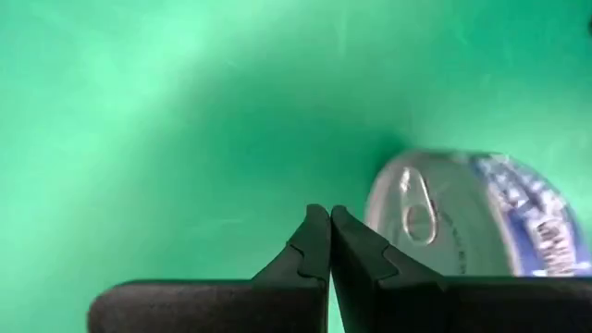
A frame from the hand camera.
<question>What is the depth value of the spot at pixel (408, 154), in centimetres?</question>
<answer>15.1 cm.</answer>
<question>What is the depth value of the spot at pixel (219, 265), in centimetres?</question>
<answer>14.4 cm.</answer>
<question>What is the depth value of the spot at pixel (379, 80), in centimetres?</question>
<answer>14.0 cm.</answer>
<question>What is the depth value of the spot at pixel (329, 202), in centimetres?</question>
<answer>14.9 cm.</answer>
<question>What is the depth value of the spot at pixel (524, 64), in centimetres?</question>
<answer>15.7 cm.</answer>
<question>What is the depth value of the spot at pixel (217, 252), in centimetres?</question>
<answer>14.2 cm.</answer>
